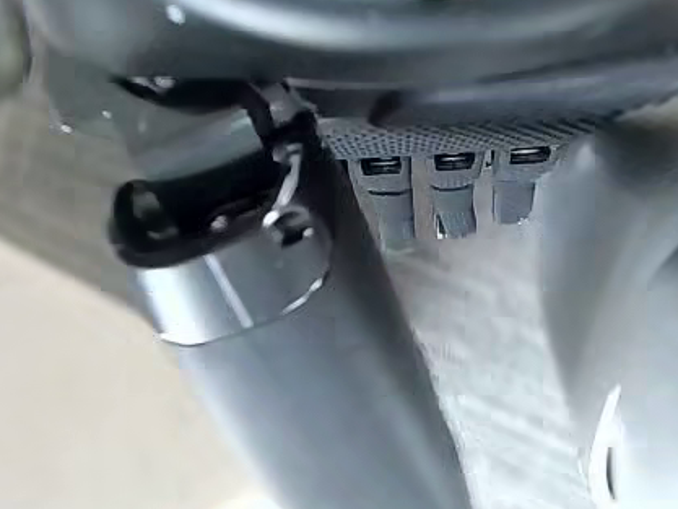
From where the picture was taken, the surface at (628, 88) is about 5.6 cm away.
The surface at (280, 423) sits 6.8 cm from the camera.
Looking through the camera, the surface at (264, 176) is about 6.2 cm away.
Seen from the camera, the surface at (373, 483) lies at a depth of 7.3 cm.
